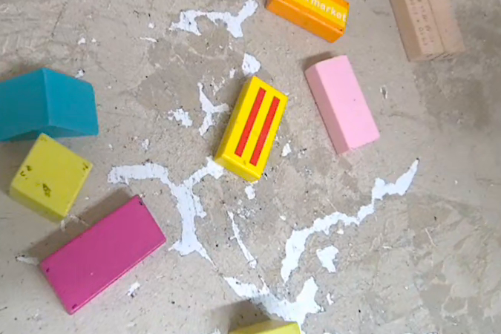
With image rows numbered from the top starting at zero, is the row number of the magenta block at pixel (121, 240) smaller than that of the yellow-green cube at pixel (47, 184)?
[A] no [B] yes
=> [A]
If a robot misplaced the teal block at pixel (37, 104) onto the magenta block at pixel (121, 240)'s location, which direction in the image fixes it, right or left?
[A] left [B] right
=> [A]
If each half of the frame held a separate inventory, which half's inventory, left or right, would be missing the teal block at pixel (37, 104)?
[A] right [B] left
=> [A]
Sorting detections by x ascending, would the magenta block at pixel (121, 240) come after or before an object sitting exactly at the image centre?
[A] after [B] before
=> [B]
